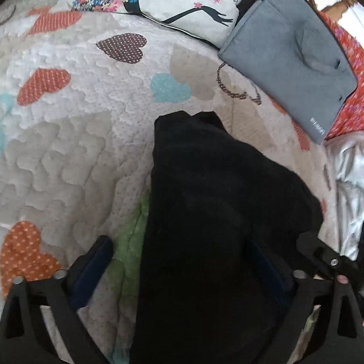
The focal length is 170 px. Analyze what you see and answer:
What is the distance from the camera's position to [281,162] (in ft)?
0.766

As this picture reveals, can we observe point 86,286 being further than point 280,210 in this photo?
No

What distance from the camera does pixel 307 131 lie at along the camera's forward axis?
0.355m

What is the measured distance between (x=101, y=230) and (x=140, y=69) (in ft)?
0.612

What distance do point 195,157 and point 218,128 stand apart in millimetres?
50

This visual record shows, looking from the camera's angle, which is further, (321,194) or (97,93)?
(321,194)

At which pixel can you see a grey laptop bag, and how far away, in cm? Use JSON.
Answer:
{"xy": [293, 64], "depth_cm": 25.4}

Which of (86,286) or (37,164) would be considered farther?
(37,164)

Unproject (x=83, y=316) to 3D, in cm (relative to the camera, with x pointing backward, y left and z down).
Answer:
(-7.4, 6.6, 8.9)

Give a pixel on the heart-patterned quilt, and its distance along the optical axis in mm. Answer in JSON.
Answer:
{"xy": [50, 156], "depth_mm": 105}

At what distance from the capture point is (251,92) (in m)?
0.269

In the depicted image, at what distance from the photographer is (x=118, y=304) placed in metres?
0.089

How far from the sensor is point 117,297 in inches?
3.59

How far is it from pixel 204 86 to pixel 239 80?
10.5 centimetres

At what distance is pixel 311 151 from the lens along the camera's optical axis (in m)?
0.344

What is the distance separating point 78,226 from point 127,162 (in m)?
0.063

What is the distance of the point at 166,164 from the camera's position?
3.98 inches

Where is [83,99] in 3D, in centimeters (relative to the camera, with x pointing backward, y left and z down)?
(-13.2, 9.4, -8.1)

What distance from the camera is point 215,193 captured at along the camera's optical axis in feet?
0.326

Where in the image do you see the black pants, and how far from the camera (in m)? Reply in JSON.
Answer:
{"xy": [218, 224], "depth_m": 0.090}
